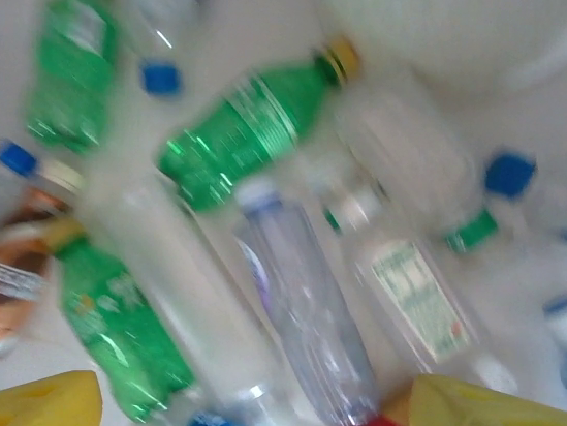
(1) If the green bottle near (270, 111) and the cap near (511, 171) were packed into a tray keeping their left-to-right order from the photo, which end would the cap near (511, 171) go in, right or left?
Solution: Right.
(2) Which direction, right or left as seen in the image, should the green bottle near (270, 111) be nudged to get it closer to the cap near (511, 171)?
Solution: Right.
